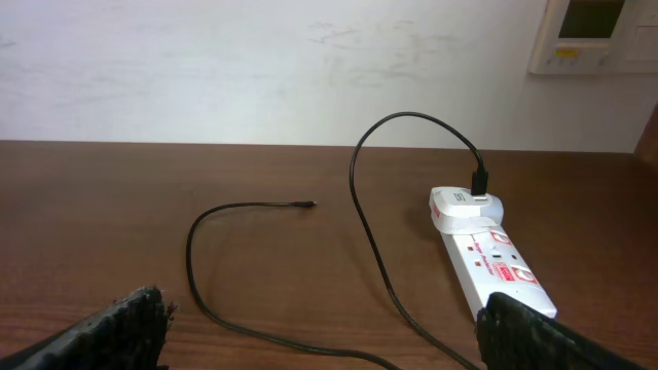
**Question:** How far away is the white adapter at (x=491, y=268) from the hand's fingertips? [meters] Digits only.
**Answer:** 0.274

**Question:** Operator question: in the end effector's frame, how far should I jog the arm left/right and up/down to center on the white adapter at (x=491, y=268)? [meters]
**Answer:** right: 0.156, then down: 0.133

